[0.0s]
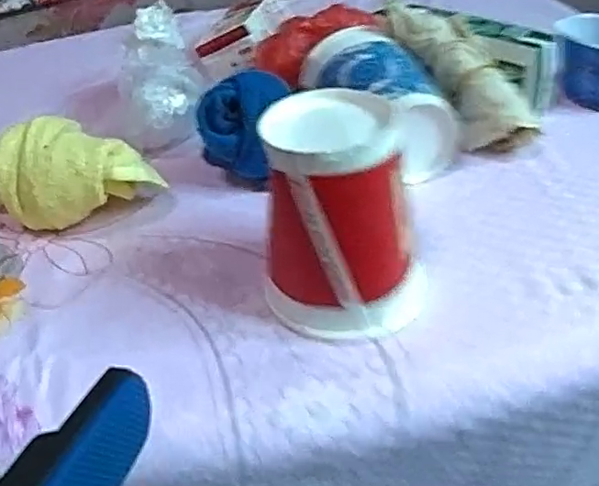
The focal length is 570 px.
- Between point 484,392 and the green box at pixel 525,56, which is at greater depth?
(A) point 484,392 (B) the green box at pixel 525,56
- B
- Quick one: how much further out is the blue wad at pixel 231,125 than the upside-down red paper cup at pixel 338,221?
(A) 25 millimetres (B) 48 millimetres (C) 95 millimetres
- C
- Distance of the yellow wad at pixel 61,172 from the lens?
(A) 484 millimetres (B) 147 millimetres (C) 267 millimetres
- C
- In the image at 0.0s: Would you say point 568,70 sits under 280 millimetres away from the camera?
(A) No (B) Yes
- A
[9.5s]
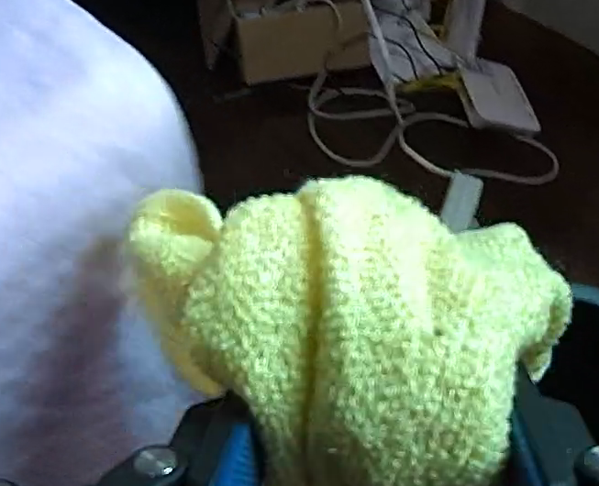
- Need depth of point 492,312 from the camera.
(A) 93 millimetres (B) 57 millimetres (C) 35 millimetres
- A
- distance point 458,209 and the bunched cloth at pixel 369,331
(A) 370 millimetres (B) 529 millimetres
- B
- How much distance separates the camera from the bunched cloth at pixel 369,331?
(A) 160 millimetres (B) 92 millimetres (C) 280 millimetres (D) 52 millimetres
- B
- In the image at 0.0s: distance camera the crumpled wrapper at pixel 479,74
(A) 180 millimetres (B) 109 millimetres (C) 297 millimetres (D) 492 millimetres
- C
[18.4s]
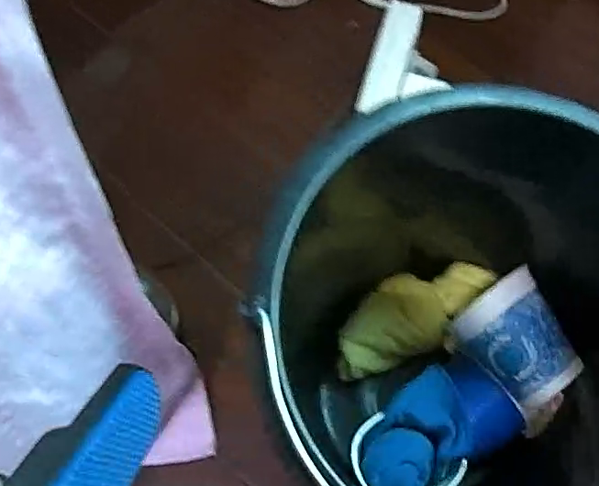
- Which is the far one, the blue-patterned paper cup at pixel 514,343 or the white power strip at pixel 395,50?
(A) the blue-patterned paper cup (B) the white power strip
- B
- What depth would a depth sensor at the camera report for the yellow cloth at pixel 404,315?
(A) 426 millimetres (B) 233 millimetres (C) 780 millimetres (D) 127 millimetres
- A
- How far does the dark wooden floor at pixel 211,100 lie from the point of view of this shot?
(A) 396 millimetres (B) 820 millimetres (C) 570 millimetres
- C
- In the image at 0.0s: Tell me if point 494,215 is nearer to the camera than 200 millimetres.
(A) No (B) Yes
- A
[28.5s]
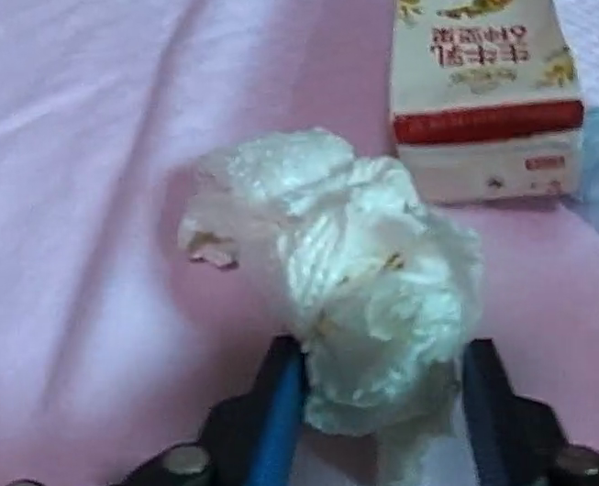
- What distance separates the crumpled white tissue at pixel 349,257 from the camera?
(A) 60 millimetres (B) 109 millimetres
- B
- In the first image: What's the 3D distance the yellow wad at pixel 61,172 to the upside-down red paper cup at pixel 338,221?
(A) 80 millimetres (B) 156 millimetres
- B
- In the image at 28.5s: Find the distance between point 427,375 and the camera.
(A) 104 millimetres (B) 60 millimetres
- A
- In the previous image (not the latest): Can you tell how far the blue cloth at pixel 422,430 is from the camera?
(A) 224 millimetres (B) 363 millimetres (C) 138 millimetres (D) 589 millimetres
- B
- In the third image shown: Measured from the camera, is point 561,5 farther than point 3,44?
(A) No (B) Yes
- B
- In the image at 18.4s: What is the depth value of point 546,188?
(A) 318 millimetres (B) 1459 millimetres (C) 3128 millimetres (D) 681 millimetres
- A
